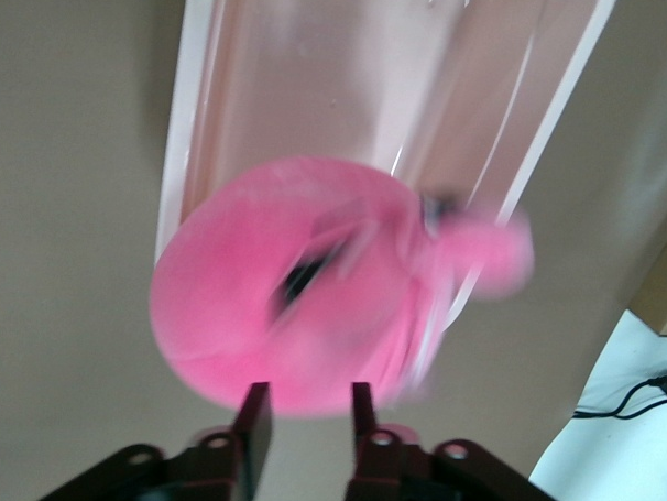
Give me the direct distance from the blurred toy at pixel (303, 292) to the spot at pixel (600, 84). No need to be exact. 0.41 metres
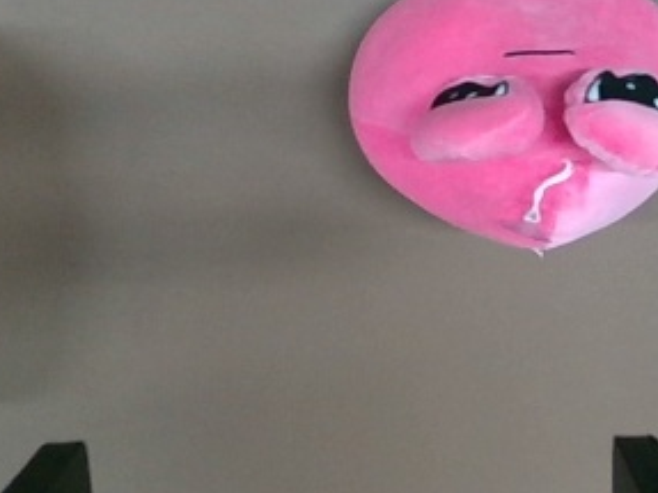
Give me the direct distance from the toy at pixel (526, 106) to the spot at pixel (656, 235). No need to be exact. 0.23 metres
